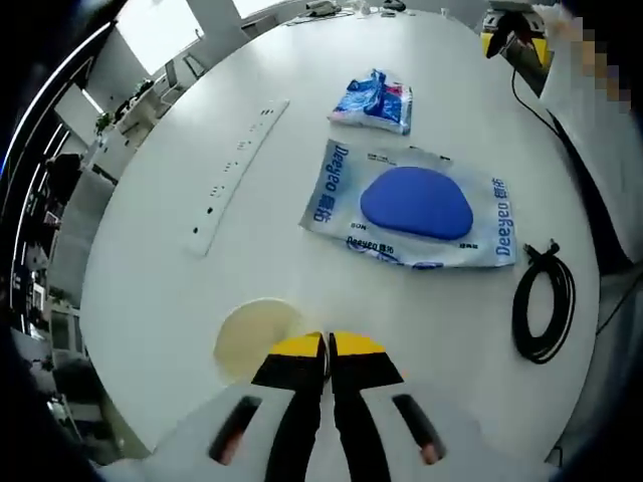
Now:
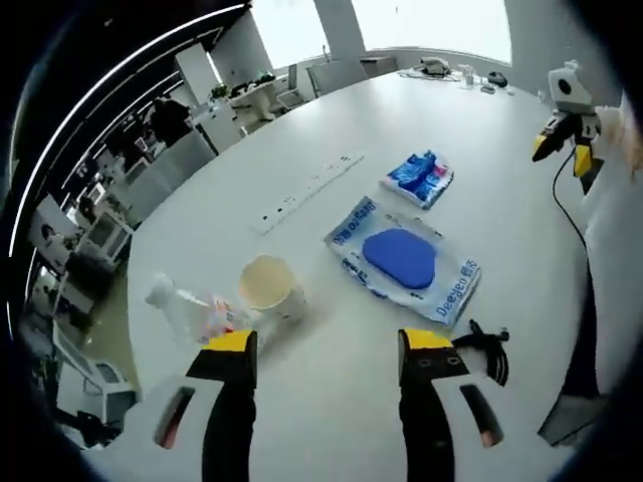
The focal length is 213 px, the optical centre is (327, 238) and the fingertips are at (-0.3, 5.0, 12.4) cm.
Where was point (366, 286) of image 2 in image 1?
[401, 264]
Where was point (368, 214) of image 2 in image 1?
[343, 163]
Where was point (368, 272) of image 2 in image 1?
[391, 242]
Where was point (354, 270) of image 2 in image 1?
[370, 249]
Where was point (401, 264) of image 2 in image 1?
[427, 213]
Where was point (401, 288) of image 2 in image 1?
[444, 244]
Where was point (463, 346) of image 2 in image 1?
[534, 278]
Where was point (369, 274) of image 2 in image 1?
[394, 245]
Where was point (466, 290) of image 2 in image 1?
[511, 215]
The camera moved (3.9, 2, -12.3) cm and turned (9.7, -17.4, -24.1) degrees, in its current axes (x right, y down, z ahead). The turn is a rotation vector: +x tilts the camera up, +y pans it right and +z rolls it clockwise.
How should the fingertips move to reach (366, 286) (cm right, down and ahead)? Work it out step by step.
Same point in image 1: (401, 264)
Lens distortion: small
Corrected for the turn = (401, 264) rotated by (-9.7, 17.4, 24.1) degrees = (458, 359)
Disparity in x = 458 - 366 = 92 px
Pixels from centre = 458 - 327 = 131 px
Depth = (focal length * move right - pixels from centre * move ahead) / disparity = (213 * 3.9 - 131 * (-12.3)) / 92 = (830.7 - (-1611.3)) / 92 = 2442 / 92 = 26.5 cm
Right of the camera ≈ 4.9 cm
Down from the camera ≈ 6.2 cm
From the fingertips = (right, down, depth) - fingertips = (4.9, 6.2, 26.5) - (-0.3, 5.0, 12.4) = (5.2, 1.2, 14.1) cm
Between the fingers? no
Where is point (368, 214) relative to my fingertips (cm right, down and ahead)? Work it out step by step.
Same point in image 1: (343, 163)
Lens distortion: small
Corrected for the turn = (343, 163) rotated by (-9.7, 17.4, 24.1) degrees = (432, 223)
Disparity in x = 432 - 368 = 64 px
Pixels from centre = 432 - 327 = 105 px
Depth = (focal length * move right - pixels from centre * move ahead) / disparity = (213 * 3.9 - 105 * (-12.3)) / 64 = (830.7 - (-1291.5)) / 64 = 2122.2 / 64 = 33.2 cm
Right of the camera = (x - centre x) * depth / focal length = (368 - 327) * 33.2 / 213 = 6.4 cm
Down from the camera = (y - centre y) * depth / focal length = (214 - 238) * 33.2 / 213 = -3.7 cm
From the fingertips = (right, down, depth) - fingertips = (6.4, -3.7, 33.2) - (-0.3, 5.0, 12.4) = (6.7, -8.7, 20.8) cm
Between the fingers? no
